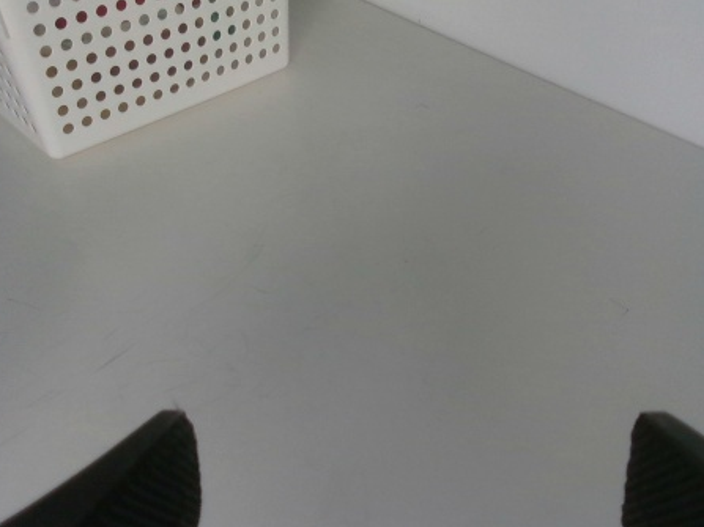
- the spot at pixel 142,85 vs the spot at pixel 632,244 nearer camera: the spot at pixel 632,244
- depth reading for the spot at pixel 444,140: 23.5in
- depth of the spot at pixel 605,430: 15.3in
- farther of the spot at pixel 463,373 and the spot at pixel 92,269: the spot at pixel 92,269
